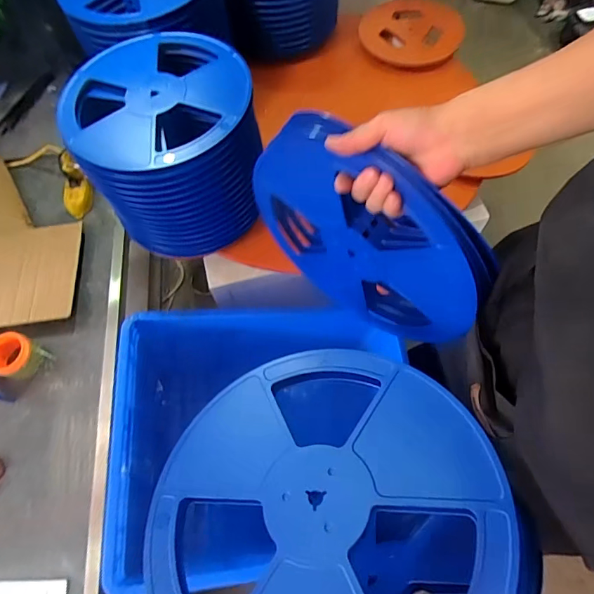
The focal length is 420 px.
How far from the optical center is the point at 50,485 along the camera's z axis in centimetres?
78.0

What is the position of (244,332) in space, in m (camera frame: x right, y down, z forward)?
(-0.122, 0.082, 0.978)

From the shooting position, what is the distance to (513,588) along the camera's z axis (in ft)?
1.053

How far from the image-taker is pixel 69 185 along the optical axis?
105.3 centimetres

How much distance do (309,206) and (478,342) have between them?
0.252m

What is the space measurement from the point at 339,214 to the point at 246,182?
1.159 feet

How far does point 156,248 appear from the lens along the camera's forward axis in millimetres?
848

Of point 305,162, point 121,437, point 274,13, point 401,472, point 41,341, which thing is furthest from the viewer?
point 274,13

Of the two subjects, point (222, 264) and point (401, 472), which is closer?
point (401, 472)

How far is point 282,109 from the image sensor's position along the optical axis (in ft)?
3.793

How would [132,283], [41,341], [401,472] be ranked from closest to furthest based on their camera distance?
[401,472] < [41,341] < [132,283]

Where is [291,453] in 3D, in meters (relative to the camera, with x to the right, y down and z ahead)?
(-0.005, 0.157, 0.420)

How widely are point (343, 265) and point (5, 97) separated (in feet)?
7.201

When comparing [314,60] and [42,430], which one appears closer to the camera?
[42,430]

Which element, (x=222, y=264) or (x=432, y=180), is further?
(x=222, y=264)

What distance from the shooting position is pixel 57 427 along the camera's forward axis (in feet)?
2.734

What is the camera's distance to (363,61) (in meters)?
1.126

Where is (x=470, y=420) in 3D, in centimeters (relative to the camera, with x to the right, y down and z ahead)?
(16.4, 11.7, 39.8)

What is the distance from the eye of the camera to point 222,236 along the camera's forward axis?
866 mm

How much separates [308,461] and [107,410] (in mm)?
558

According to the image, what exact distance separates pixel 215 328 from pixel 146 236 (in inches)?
10.19

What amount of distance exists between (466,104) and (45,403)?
0.898 m

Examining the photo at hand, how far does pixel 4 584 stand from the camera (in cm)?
70.5
